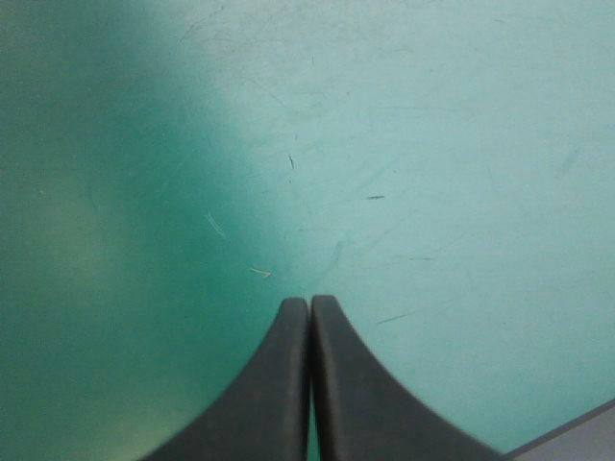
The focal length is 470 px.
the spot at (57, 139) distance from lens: 0.291m
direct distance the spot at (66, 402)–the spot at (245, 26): 0.237m
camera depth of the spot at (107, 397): 0.228m
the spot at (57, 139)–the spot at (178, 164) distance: 0.081m
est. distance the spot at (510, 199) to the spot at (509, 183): 0.009m
